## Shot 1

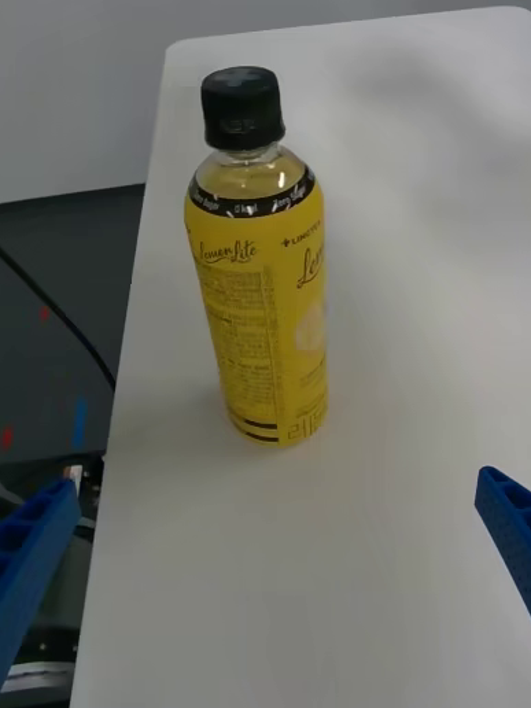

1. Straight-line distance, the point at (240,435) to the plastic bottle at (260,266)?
137 millimetres
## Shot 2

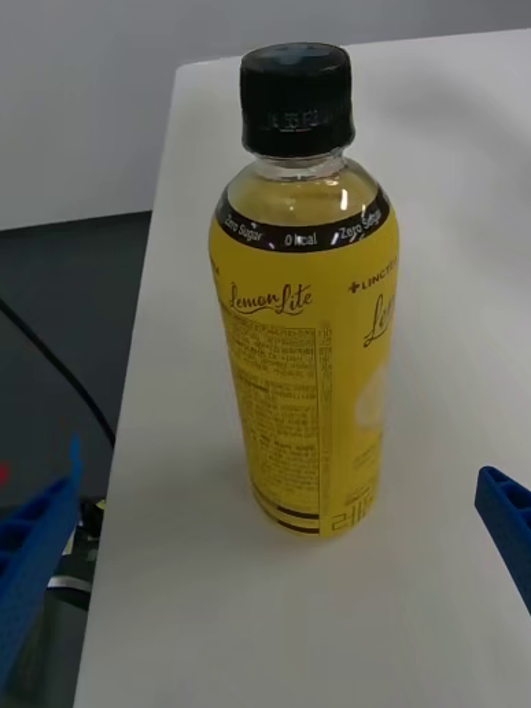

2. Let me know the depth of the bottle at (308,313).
159 millimetres
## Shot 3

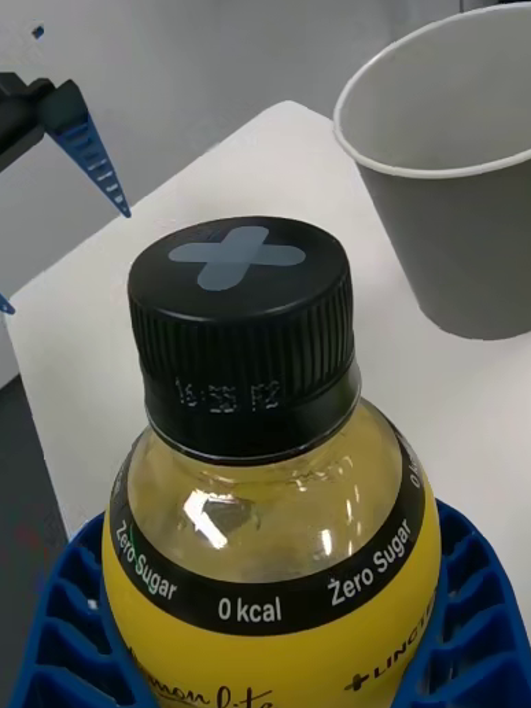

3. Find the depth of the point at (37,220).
1629 millimetres
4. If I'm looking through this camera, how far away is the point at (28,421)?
1786 millimetres
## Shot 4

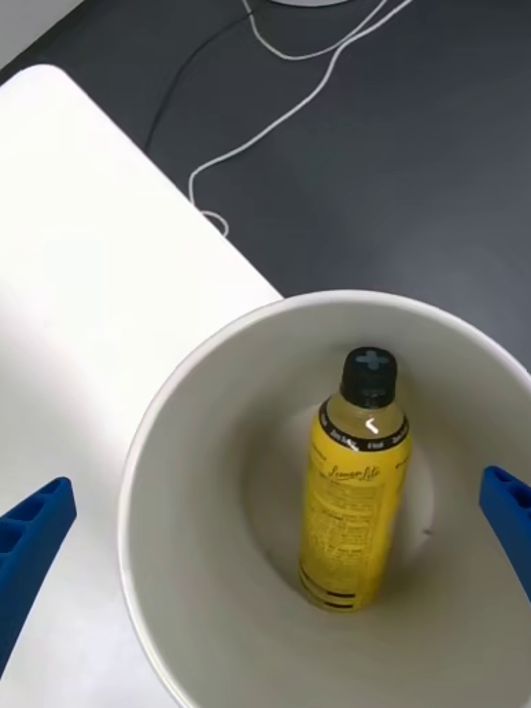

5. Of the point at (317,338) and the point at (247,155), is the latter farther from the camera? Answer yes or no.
yes
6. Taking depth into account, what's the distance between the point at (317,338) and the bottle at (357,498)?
102 millimetres
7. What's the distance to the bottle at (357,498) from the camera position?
326 millimetres
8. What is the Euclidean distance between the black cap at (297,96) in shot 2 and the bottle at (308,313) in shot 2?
59 millimetres
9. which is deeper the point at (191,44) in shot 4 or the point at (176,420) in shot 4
the point at (191,44) in shot 4
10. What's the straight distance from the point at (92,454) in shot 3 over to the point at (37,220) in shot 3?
1229 millimetres
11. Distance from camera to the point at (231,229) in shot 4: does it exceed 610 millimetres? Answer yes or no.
yes
